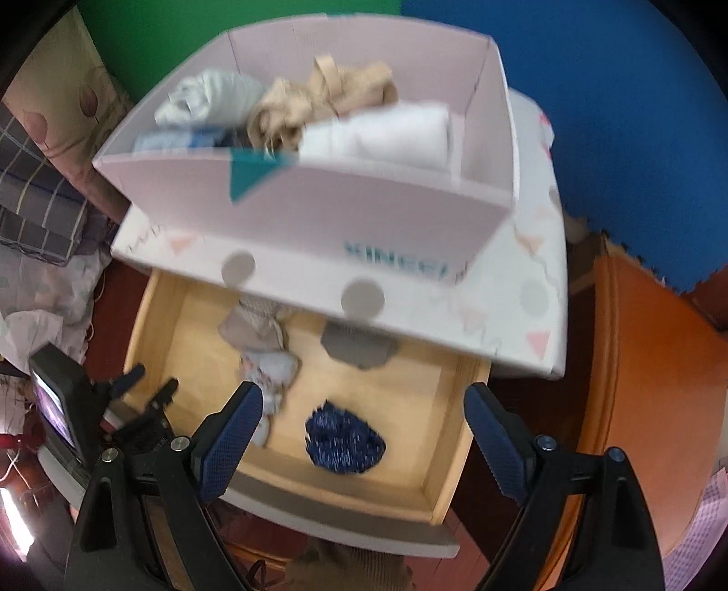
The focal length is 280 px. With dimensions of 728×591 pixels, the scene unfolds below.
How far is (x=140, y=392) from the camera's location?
0.277 metres

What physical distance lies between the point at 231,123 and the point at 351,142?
0.099 meters

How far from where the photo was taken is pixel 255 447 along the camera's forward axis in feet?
0.931

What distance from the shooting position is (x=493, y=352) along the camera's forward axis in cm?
19.5

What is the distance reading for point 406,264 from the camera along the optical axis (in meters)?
0.186

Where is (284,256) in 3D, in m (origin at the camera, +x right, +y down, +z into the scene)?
(-0.060, -0.040, 0.213)

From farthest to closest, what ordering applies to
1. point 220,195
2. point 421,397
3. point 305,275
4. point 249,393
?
point 421,397, point 305,275, point 220,195, point 249,393

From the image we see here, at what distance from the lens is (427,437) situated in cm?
28.7

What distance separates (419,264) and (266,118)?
0.155m

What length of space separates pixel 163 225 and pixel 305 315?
19.0 centimetres

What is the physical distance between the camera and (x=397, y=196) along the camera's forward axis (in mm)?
118

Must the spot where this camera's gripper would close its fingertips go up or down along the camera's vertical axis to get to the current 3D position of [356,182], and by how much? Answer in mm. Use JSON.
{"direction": "up", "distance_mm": 92}

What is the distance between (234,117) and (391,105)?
0.443 ft

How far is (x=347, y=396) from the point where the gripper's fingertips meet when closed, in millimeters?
179

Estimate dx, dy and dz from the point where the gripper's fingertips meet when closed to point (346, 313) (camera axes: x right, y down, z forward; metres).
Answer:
(-0.012, -0.032, 0.075)

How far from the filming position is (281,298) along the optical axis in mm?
206

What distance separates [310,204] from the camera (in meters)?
0.144

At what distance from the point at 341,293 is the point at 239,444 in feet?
0.467

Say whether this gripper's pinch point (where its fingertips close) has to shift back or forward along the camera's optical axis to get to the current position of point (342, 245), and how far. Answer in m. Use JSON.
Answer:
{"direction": "forward", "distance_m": 0.054}

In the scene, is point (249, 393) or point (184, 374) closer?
point (249, 393)

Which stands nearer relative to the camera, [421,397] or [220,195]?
[220,195]

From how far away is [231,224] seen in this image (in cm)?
18.8

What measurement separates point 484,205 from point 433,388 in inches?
9.39

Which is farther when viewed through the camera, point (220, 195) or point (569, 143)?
point (569, 143)

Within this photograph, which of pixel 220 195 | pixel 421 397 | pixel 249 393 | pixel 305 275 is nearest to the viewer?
pixel 249 393

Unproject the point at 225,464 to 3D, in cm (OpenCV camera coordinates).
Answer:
(-4.1, 4.8, 6.8)

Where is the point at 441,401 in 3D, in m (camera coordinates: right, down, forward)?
(0.091, 0.107, 0.296)
